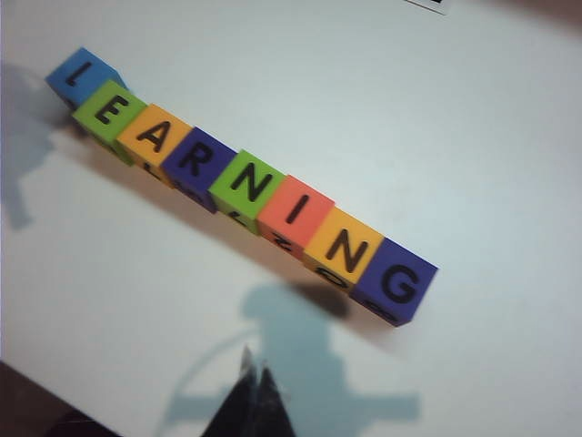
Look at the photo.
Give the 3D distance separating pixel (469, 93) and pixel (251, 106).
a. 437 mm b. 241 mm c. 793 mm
b.
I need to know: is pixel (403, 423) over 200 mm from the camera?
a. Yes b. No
a.
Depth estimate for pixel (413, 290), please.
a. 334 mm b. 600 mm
a.
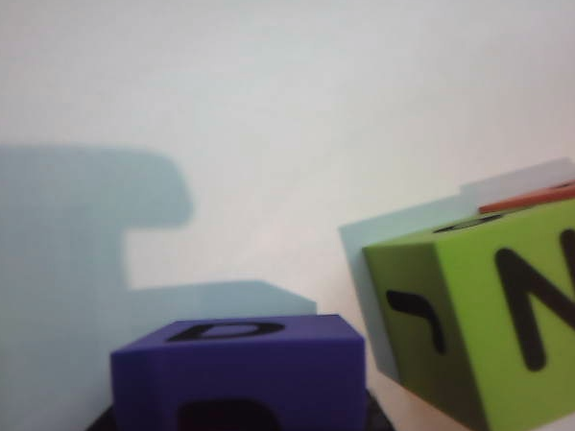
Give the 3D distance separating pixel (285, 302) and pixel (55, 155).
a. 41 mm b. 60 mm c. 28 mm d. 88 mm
d.
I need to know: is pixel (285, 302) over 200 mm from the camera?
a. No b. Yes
a.
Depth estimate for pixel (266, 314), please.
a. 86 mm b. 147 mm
b.
